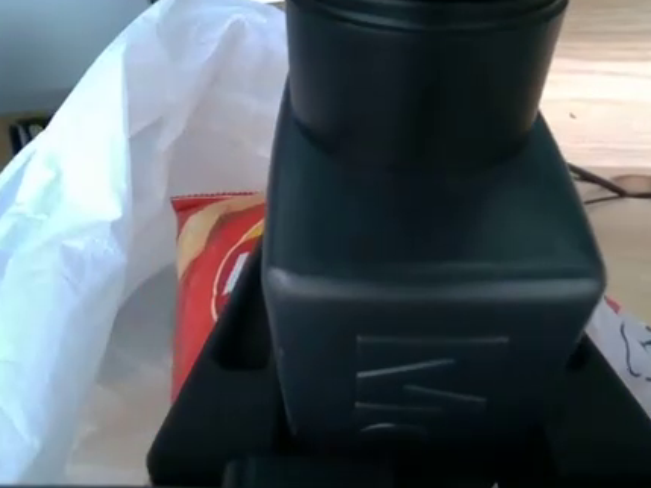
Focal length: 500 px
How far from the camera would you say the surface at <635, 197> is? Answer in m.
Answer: 0.356m.
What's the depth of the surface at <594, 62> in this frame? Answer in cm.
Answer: 37.9cm.
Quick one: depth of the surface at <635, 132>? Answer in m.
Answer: 0.388m.
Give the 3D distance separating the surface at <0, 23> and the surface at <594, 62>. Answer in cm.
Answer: 45.7cm.
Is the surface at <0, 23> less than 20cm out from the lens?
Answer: No.
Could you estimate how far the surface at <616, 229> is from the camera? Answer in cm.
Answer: 32.3cm.
